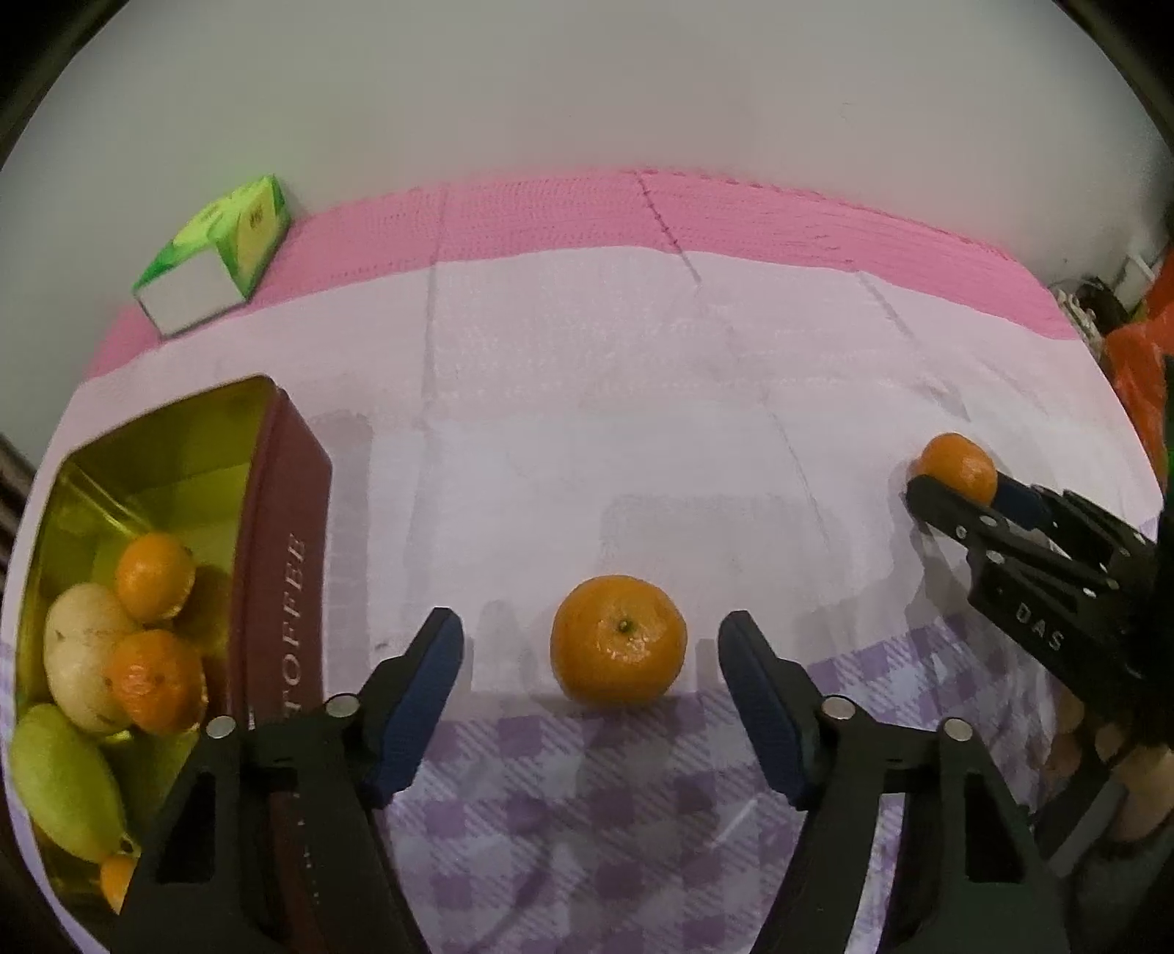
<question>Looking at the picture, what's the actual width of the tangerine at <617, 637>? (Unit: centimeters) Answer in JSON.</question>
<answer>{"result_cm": 3.8}</answer>
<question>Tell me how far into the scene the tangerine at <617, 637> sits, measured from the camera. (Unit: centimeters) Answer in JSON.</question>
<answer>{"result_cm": 11.5}</answer>
